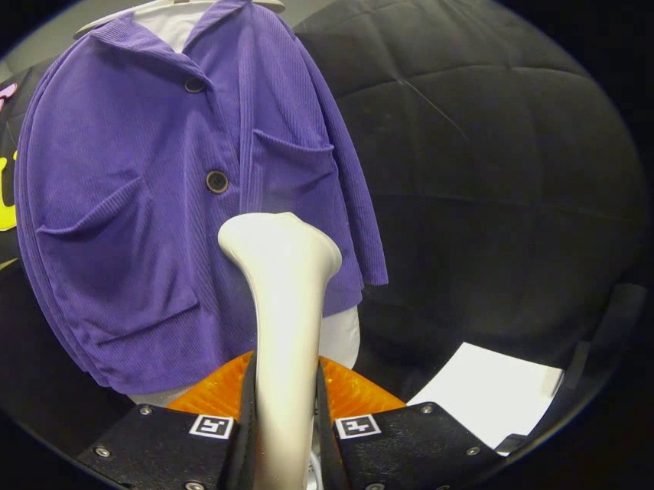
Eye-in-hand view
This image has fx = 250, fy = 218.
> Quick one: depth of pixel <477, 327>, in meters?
~0.594 m
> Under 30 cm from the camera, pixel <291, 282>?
yes
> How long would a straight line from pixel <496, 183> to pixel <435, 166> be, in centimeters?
~16.8 cm
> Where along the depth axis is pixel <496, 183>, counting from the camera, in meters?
~0.469 m
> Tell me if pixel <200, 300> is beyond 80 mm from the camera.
yes
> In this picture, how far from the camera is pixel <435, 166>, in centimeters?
~57.1 cm
